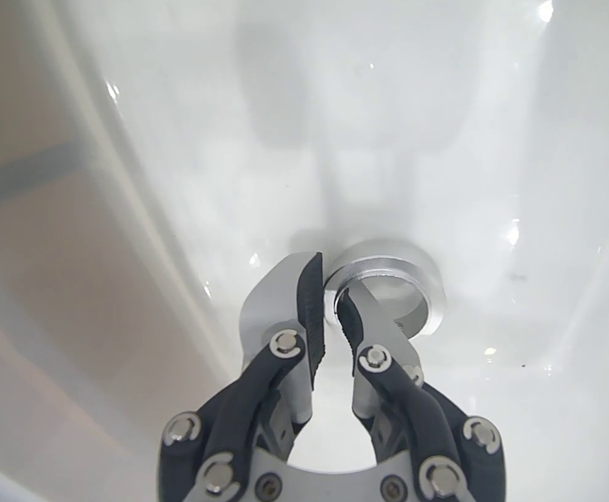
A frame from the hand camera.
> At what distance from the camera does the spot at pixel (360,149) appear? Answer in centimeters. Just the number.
10.0
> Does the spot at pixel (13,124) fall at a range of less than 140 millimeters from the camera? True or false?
true
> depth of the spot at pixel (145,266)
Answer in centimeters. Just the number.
12.4
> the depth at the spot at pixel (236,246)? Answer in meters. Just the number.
0.128
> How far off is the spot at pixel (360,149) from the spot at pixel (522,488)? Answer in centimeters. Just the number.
27.6
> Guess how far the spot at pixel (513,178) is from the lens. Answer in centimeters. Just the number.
9.4
